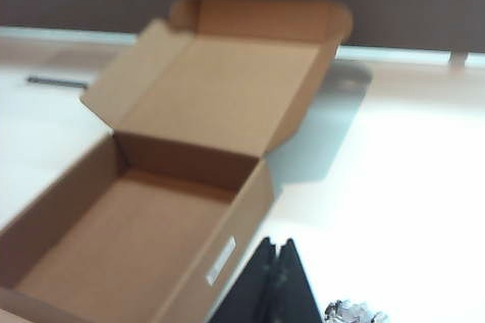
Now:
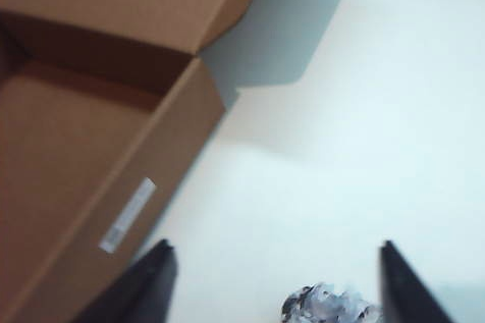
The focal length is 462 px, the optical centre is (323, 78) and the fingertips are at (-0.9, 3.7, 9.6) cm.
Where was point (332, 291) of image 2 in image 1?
[354, 302]
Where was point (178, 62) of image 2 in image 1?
[246, 166]
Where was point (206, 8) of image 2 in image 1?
[266, 129]
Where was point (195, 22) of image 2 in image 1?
[260, 138]
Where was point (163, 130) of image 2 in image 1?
[243, 205]
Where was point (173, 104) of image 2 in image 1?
[249, 187]
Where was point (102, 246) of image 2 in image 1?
[207, 278]
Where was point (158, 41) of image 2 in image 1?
[236, 149]
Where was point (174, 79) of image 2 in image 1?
[248, 174]
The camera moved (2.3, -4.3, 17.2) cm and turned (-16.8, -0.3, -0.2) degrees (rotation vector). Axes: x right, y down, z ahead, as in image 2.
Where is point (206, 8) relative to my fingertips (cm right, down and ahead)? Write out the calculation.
Match in image 1: (266, 129)
Lens distortion: small
With the camera's turn undone = (266, 129) rotated by (16.8, 0.3, 0.2) degrees = (268, -8)
Parallax in x = 268 - 206 = 62 px
Pixels from centre = 268 - 323 = -55 px
Depth = (focal length · move right - pixels from centre · move ahead) / parallax = (462 · 2.3 - (-55) · 17.2) / 62 = (1062.6 - (-946)) / 62 = 2008.6 / 62 = 32.4 cm
Right of the camera = (x - centre x) · depth / focal length = (206 - 323) · 32.4 / 462 = -8.2 cm
Down from the camera = (y - centre y) · depth / focal length = (8 - 78) · 32.4 / 462 = -4.9 cm
From the fingertips = (right, down, depth) - fingertips = (-8.2, -4.9, 32.4) - (-0.9, 3.7, 9.6) = (-7.3, -8.6, 22.8) cm
Is that point where the fingertips would close? no
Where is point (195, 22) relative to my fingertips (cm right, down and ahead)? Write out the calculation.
Match in image 1: (260, 138)
Lens distortion: small
With the camera's turn undone = (260, 138) rotated by (16.8, 0.3, 0.2) degrees = (262, 1)
Parallax in x = 262 - 195 = 67 px
Pixels from centre = 262 - 323 = -61 px
Depth = (focal length · move right - pixels from centre · move ahead) / parallax = (462 · 2.3 - (-61) · 17.2) / 67 = (1062.6 - (-1049.2)) / 67 = 2111.8 / 67 = 31.5 cm
Right of the camera = (x - centre x) · depth / focal length = (195 - 323) · 31.5 / 462 = -8.7 cm
Down from the camera = (y - centre y) · depth / focal length = (22 - 78) · 31.5 / 462 = -3.8 cm
From the fingertips = (right, down, depth) - fingertips = (-8.7, -3.8, 31.5) - (-0.9, 3.7, 9.6) = (-7.8, -7.5, 21.9) cm
Is that point where the fingertips would close? no
